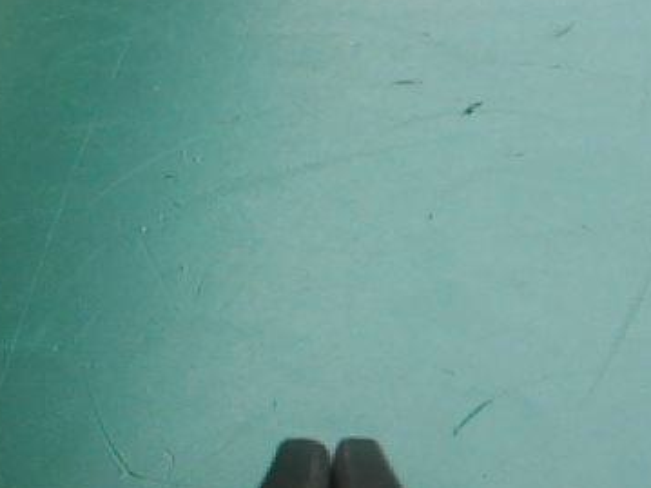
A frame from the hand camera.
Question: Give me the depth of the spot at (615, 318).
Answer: 21.1 cm

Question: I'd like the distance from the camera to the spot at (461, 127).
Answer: 22.7 cm

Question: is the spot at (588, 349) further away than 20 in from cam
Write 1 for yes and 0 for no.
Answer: 0

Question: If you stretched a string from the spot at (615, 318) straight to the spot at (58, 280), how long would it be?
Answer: 13.2 cm

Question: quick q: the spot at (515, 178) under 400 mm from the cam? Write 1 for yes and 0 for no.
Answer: 1

